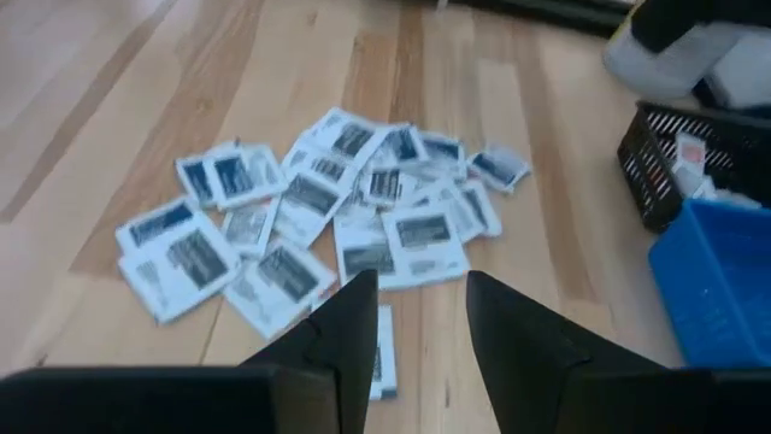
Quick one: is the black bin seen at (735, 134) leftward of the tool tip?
No.
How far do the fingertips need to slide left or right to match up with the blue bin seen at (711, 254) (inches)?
Right by 7.7 inches.
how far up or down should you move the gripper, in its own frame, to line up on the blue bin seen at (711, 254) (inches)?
Down by 2.1 inches.
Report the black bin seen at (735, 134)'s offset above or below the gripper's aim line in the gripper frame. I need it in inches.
Up by 0.1 inches.
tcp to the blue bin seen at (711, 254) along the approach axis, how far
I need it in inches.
4.9 inches.
